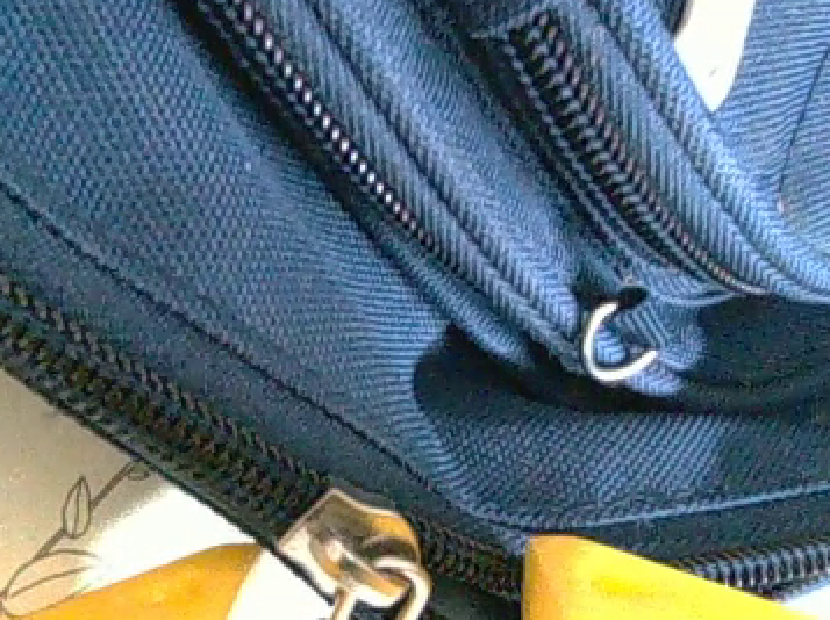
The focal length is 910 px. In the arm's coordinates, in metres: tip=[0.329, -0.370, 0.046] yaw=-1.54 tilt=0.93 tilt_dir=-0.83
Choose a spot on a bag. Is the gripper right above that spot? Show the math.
Bag: pixel (524, 114)
Where the gripper would land: (397, 580)
Gap right in the picture ≈ 0.003 m
Gap up in the picture ≈ 0.047 m
Picture right, in the arm's axes = (cos(yaw), sin(yaw)) = (cos(-1.54), sin(-1.54)) = (0.031, -1.000)
Picture up, in the arm's axes = (-sin(yaw), cos(yaw)) = (1.000, 0.031)
Move = gap right × picture right + gap up × picture up = 0.003 × (0.031, -1.000) + 0.047 × (1.000, 0.031) = (0.047, -0.002) m
Goal = tip + move = (0.329, -0.370) + (0.047, -0.002) = (0.376, -0.372) m
Distance to move = √(0.047² + (-0.002)²) = 0.047 m
Lined up (within 0.02 m)? 0.047 ≥ 0.02, so no
